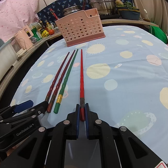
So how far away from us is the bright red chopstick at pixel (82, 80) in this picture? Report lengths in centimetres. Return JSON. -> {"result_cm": 16.5}
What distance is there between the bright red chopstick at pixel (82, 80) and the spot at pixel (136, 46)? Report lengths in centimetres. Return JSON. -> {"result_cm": 19.8}
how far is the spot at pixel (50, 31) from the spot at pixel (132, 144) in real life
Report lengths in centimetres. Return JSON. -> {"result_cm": 109.5}
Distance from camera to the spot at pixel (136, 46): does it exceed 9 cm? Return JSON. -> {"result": true}
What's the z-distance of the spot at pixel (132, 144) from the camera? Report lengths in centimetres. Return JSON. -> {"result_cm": 4.6}
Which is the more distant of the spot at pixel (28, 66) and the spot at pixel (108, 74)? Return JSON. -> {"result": "spot at pixel (28, 66)"}
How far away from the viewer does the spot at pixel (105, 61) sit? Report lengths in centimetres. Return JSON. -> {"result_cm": 18.5}
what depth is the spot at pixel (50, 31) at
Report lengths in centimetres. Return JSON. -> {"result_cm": 76.0}
